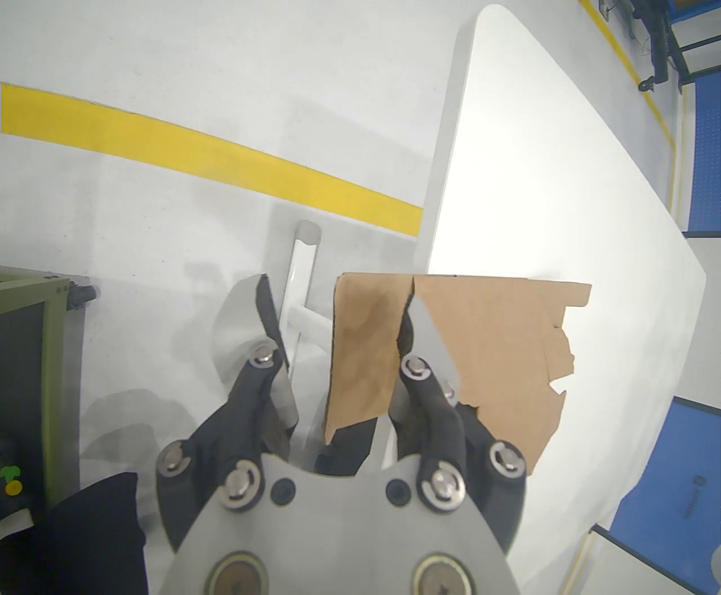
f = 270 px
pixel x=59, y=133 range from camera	19.4 inches
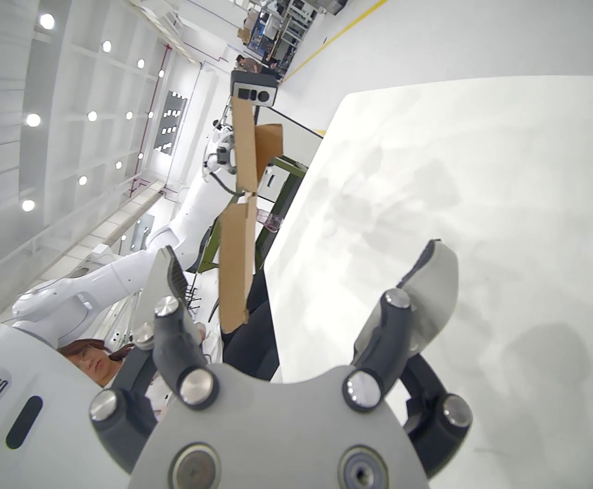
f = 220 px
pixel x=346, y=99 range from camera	22.9 inches
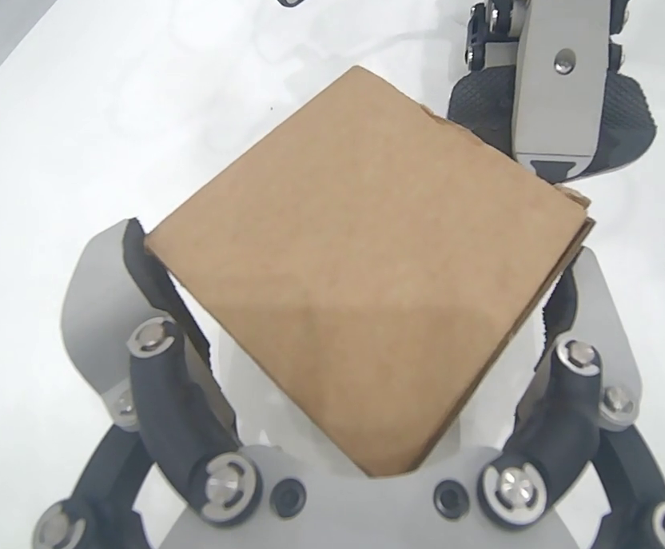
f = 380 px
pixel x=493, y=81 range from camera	4.5 inches
